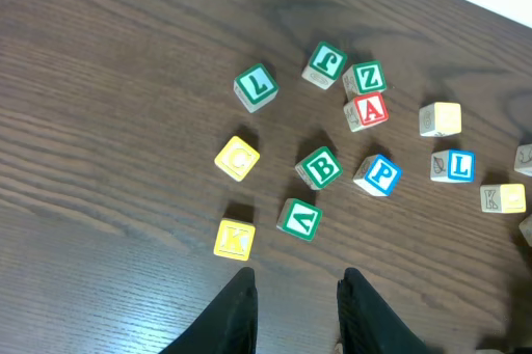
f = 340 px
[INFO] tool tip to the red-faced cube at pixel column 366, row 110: 256 mm.
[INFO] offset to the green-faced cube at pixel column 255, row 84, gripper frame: 37 mm left, then 5 mm up, then 235 mm forward.
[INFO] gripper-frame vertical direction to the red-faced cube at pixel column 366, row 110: Down.
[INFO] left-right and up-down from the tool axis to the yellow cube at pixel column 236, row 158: 52 mm left, then 51 mm down.
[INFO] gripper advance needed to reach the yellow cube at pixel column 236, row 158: 199 mm.
